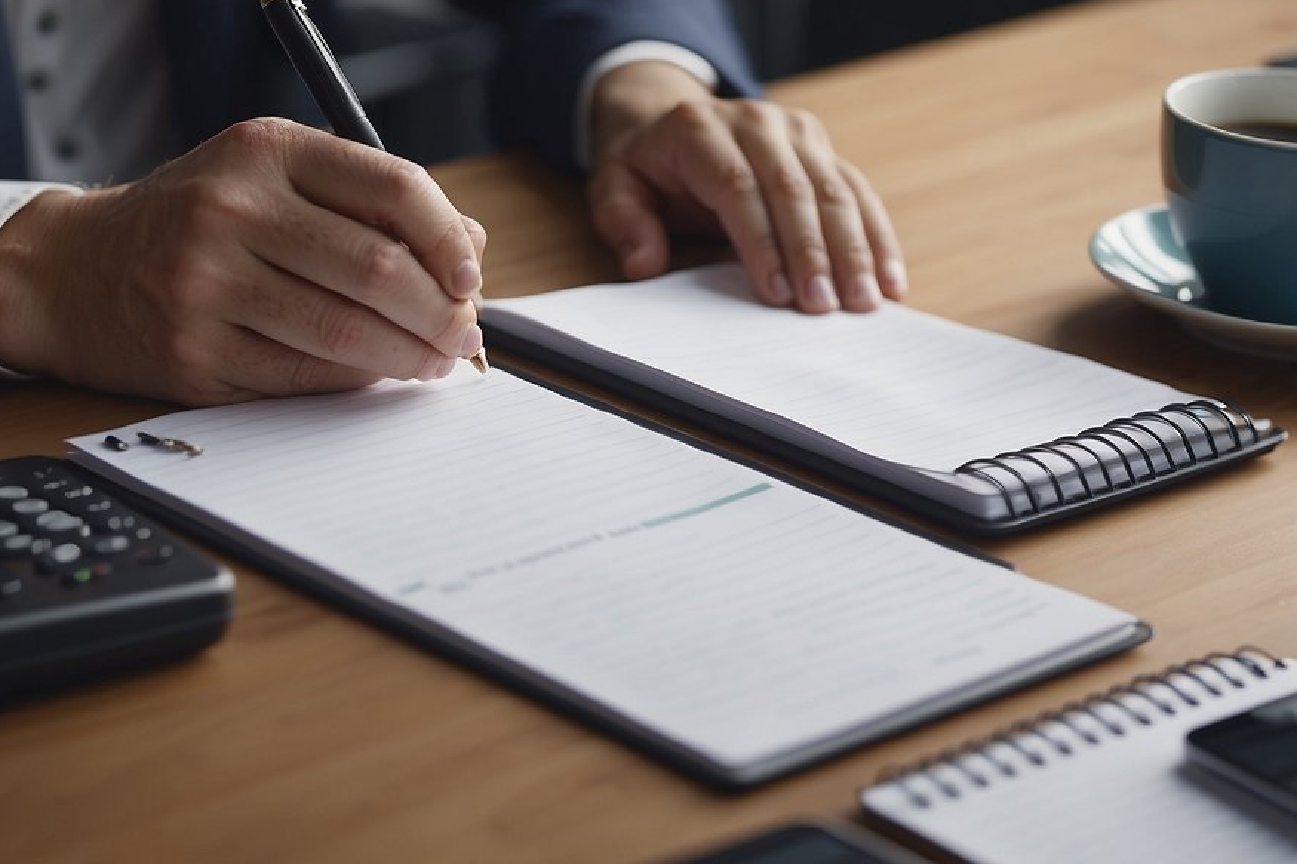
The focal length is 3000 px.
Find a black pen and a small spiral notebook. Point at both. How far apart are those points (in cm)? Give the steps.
Black pen: at (319, 71), depth ≈ 82.9 cm
Small spiral notebook: at (882, 400), depth ≈ 78.0 cm
Difference across the image ≈ 17.6 cm
Depth difference = 82.9 - 78.0 = 4.9 cm
Total distance = sqrt(difference across the image^2 + depth difference^2) = sqrt(17.6^2 + 4.9^2) = 18.3 cm
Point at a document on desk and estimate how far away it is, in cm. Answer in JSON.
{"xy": [612, 563], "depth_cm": 69.2}
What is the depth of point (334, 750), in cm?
63.6
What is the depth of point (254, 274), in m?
0.77
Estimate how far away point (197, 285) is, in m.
0.77
